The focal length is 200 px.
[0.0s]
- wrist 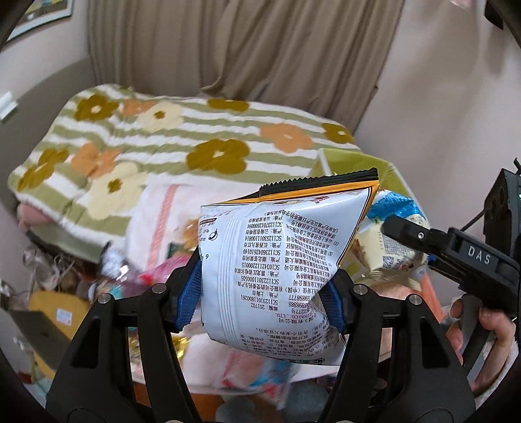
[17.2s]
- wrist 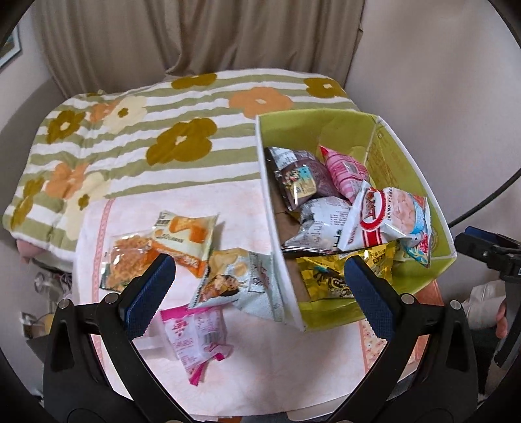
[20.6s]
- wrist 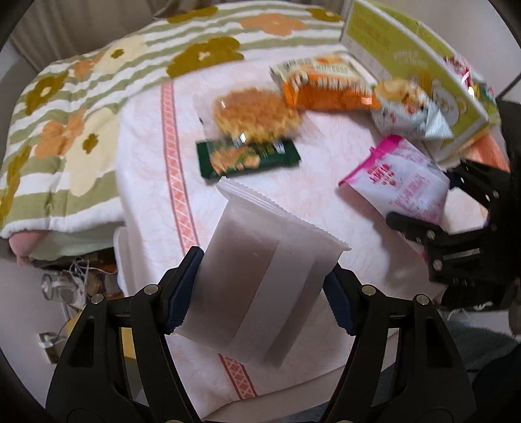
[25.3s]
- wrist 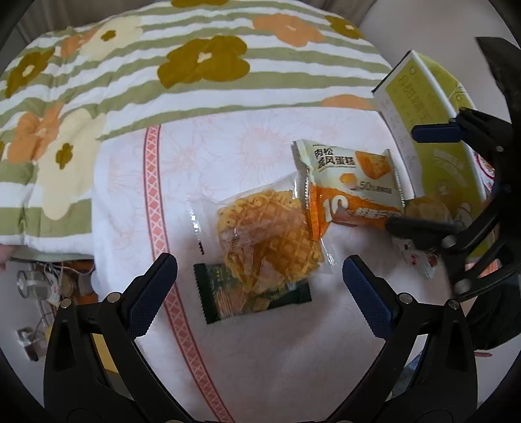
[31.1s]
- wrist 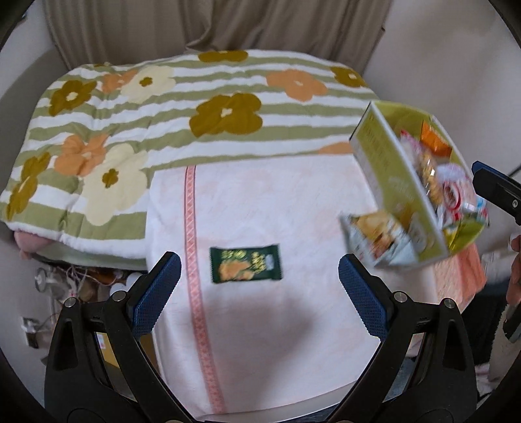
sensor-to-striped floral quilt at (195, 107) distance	68.1 cm
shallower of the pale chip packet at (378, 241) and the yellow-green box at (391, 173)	the pale chip packet
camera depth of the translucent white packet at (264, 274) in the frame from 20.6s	9.3 cm
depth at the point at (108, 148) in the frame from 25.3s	17.6 cm
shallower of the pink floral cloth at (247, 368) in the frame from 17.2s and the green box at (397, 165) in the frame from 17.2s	the pink floral cloth
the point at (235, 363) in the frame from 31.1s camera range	20.8 cm
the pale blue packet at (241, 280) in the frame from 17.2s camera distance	22.4 cm
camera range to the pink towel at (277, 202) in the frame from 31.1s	33.1 cm
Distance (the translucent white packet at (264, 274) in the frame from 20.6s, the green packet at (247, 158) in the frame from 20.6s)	12.3 cm
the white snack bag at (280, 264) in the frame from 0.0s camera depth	8.0 cm
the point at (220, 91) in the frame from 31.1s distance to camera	74.3 cm
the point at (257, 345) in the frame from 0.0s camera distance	8.0 cm
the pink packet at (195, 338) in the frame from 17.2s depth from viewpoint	20.9 cm
